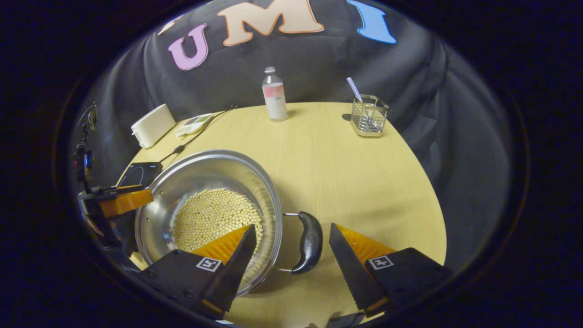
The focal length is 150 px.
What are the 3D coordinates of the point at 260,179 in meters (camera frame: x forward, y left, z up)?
(0.190, 0.041, -0.017)

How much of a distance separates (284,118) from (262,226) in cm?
37.3

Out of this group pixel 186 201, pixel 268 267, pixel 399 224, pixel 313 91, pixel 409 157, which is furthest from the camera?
pixel 313 91

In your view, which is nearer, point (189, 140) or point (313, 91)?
point (189, 140)

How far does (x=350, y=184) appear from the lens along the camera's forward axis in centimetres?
25.7

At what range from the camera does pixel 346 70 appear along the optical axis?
405 mm

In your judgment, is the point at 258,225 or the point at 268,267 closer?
the point at 268,267

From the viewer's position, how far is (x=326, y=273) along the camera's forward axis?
151 mm

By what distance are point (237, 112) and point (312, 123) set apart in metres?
0.339

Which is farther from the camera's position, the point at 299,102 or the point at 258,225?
the point at 299,102

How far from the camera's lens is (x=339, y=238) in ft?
0.393

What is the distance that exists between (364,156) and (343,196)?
13.3 cm

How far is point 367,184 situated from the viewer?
0.253 metres

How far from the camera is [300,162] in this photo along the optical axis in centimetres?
31.0

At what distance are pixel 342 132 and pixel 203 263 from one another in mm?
413

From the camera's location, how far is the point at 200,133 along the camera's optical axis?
0.459 meters

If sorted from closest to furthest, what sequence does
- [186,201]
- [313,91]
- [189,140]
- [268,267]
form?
[268,267] < [186,201] < [189,140] < [313,91]

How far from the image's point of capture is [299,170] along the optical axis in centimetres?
29.6

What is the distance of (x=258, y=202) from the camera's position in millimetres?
216

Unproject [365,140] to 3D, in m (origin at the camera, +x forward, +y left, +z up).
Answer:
(0.346, -0.196, 0.086)

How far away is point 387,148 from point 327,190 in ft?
0.712

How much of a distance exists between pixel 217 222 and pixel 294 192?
152mm

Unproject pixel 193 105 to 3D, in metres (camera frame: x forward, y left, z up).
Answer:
(0.570, 0.519, 0.379)
